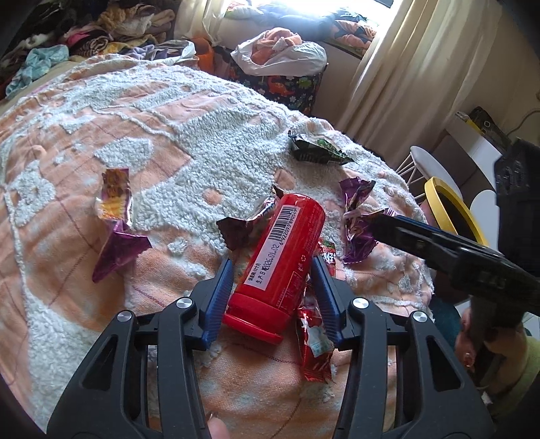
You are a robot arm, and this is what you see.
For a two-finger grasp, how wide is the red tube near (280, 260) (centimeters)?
About 3.1cm.

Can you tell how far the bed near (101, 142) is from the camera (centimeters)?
About 13.8cm.

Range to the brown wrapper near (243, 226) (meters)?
About 0.124m.

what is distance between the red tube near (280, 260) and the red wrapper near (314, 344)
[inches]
About 1.9in.

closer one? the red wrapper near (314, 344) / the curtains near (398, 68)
The red wrapper.

